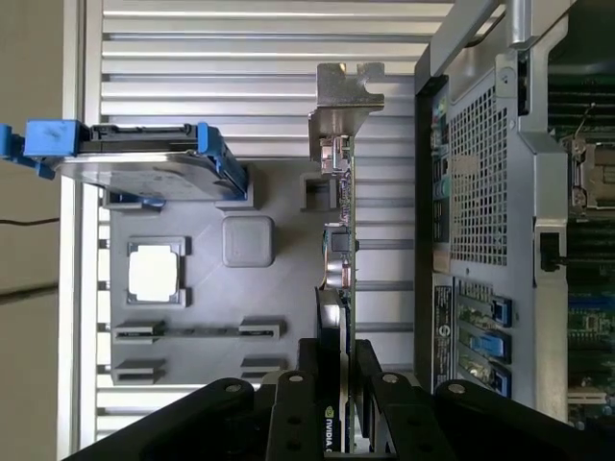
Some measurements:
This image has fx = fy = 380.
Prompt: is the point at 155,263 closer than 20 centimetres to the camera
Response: no

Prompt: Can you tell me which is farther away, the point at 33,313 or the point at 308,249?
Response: the point at 33,313

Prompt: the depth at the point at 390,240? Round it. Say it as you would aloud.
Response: thirty-six centimetres

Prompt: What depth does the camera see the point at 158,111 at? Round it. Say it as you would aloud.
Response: thirty-six centimetres

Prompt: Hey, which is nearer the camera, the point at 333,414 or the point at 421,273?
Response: the point at 333,414

